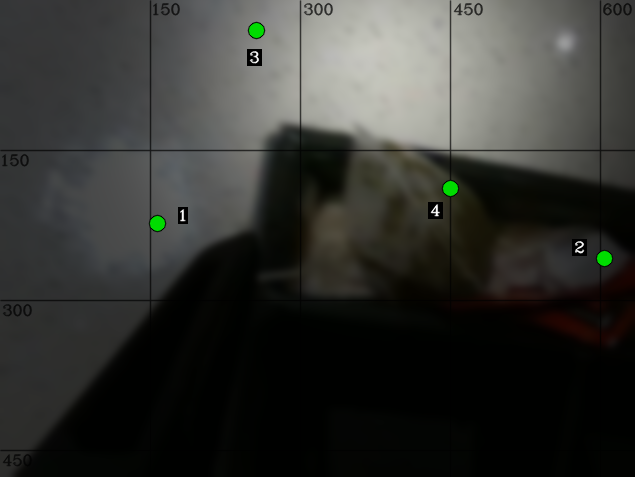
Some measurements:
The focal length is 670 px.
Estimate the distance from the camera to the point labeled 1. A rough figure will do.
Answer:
The estimated depth of the point labeled 1 from the camera is 0.24 meters.
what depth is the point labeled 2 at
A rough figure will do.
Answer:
Seen from the camera, the point labeled 2 lies at a depth of 0.15 meters.
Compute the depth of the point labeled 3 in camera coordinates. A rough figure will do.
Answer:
The camera depth at the point labeled 3 is 0.26 meters.
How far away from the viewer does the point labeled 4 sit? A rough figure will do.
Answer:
Measured from the camera, the point labeled 4 is 0.14 meters away.
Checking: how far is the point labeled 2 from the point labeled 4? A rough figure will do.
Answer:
The vector from the point labeled 2 to the point labeled 4 has a length of 0.05 meters.
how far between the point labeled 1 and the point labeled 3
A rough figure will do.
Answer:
The distance from the point labeled 1 to the point labeled 3 is 0.08 meters.
